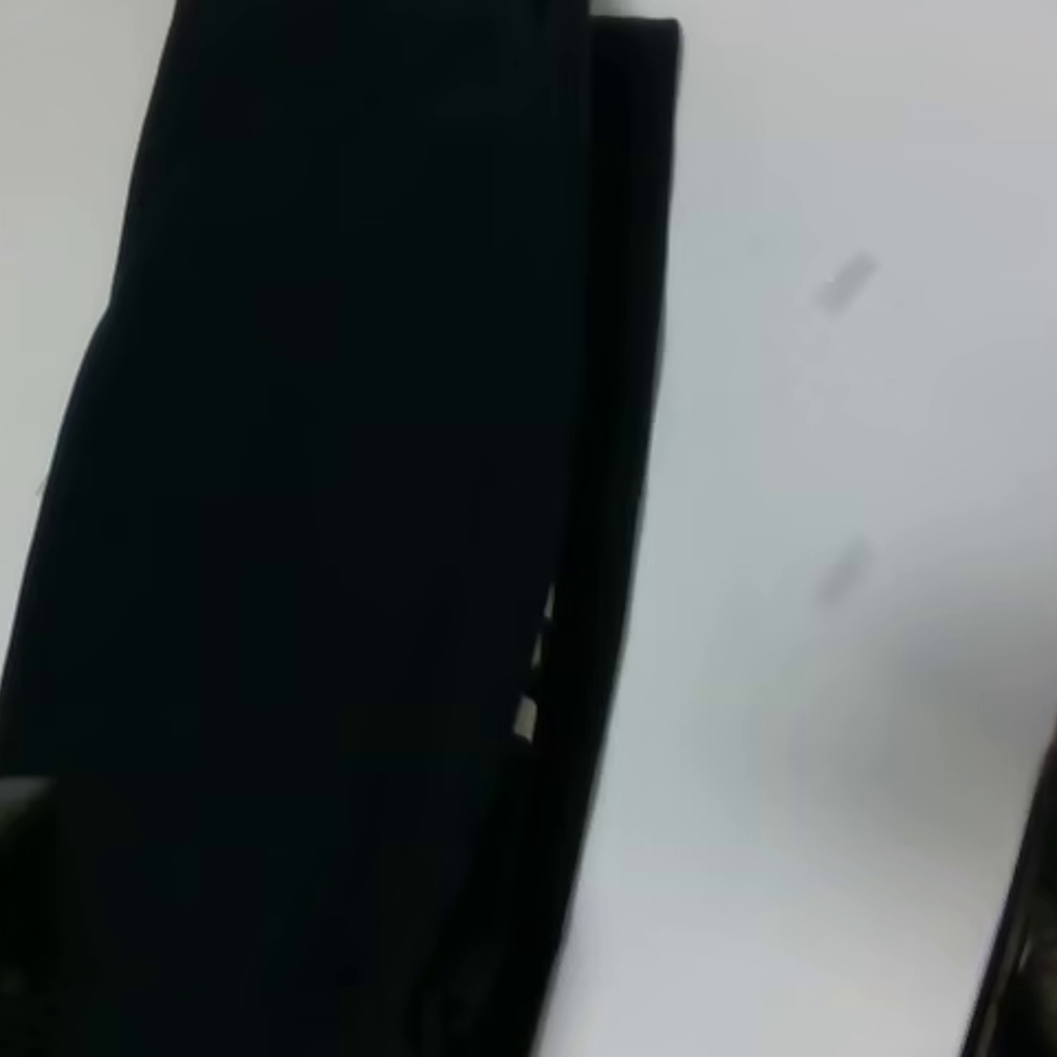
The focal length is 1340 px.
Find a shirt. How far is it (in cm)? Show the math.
Position in the image: (351, 507)
Edges: (51, 474), (626, 586)
Size in the image = √((626 − 51)² + (586 − 474)²) = 586 px
Real size ≈ 21.1 cm
Depth = focal length × real size ÷ size in the image = 1340 × 21.1 ÷ 586 = 48.2 cm
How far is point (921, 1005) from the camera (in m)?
0.414
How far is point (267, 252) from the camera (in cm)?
51.1
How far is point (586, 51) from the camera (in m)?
0.553
